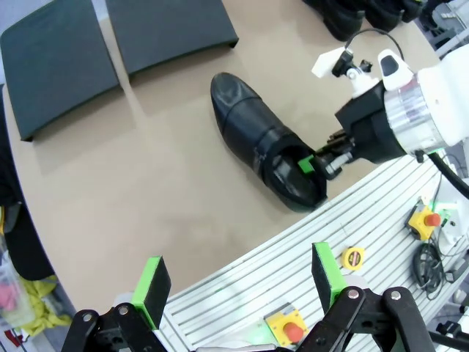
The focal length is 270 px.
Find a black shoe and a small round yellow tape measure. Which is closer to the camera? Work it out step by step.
Black shoe: at (254, 133), depth ≈ 40.1 cm
Small round yellow tape measure: at (352, 256), depth ≈ 61.8 cm
Depths: 40.1 < 61.8
Closer: black shoe
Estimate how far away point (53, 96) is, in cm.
37.5
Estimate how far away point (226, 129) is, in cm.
43.7
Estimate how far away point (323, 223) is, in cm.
63.8
